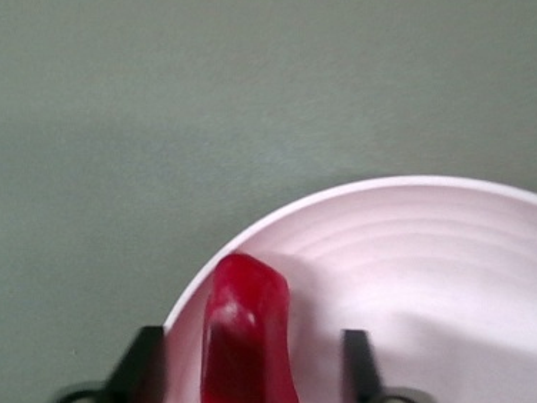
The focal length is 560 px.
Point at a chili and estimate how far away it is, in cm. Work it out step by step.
Pixel: (247, 385)
Opposite edges: (202, 379), (292, 379)
Apparent size = 292 - 202 = 90 px
Actual size ≈ 2.9 cm
Distance = focal length · actual size / apparent size = 560 · 2.9 / 90 = 18.0 cm
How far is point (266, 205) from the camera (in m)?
0.21
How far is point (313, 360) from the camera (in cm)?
19.9
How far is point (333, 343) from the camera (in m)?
0.20
